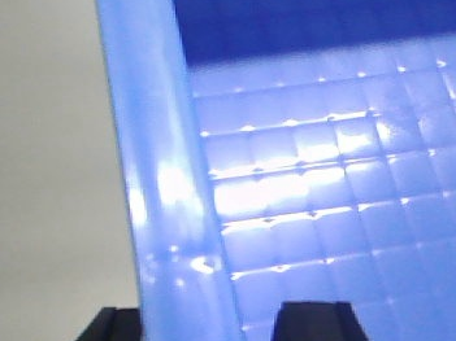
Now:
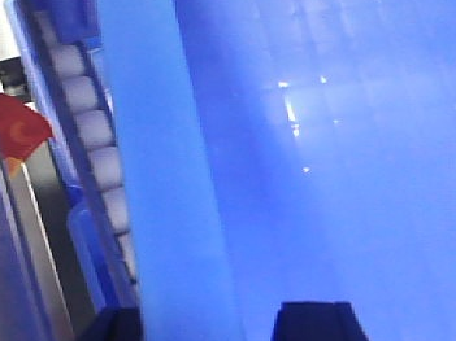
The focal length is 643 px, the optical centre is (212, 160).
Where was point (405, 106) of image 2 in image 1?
[414, 109]
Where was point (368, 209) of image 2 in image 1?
[377, 212]
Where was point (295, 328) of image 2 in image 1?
on the gripper
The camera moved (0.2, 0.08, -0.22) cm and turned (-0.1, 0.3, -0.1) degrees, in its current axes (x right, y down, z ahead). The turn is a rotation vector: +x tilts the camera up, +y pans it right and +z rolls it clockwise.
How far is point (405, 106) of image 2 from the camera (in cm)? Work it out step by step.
In image 1: (414, 109)
Lens distortion: small
Corrected for the turn = (414, 109) rotated by (0.1, -0.3, 0.1) degrees = (410, 108)
Parallax in x = 410 − 405 = 5 px, too small to triangulate
Estimated depth ≈ 30.9 cm
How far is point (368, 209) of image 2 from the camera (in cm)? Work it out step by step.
In image 1: (377, 212)
Lens distortion: small
Corrected for the turn = (377, 212) rotated by (0.1, -0.3, 0.1) degrees = (373, 211)
Parallax in x = 373 − 368 = 5 px, too small to triangulate
Estimated depth ≈ 28.5 cm
